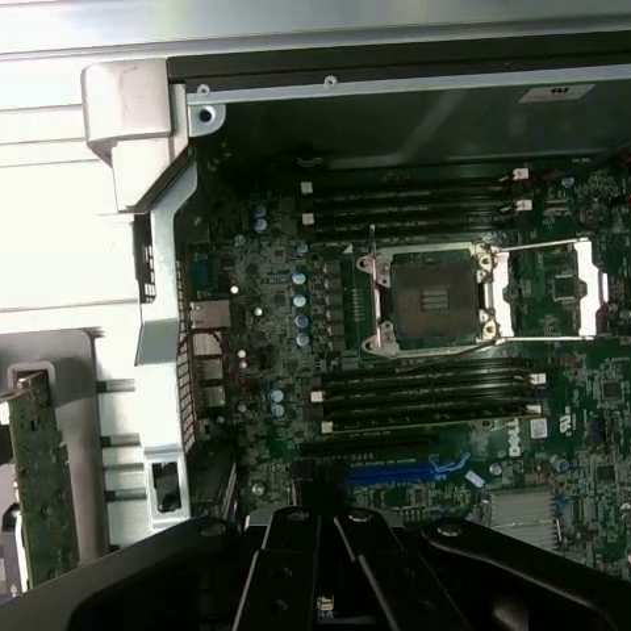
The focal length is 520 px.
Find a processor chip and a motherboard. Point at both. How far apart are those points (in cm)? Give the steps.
Processor chip: pixel (433, 296), depth ≈ 35.2 cm
Motherboard: pixel (416, 334), depth ≈ 35.3 cm
Offset across the image ≈ 2.8 cm
Depth offset = 35.3 − 35.2 = 0.1 cm
Straight-line distance = √(offset across the image² + depth offset²) = √(2.8² + 0.1²) = 2.8 cm
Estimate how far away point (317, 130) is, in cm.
27.4
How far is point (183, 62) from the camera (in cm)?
19.9
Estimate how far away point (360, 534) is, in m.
0.101
